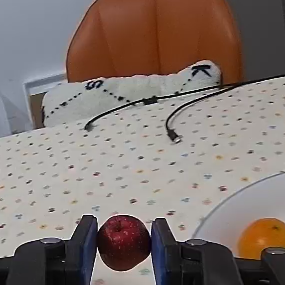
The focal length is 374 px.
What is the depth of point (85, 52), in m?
0.987
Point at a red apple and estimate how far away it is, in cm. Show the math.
Pixel: (124, 241)
Opposite edges: (113, 215), (133, 267)
Size in pixels = sqrt((133 - 113)^2 + (267 - 215)^2) = 56 px
Actual size: about 1.9 cm
Depth = focal length * actual size / size in pixels = 374 * 1.9 / 56 = 12.7 cm
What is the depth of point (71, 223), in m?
0.356
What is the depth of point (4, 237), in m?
0.357
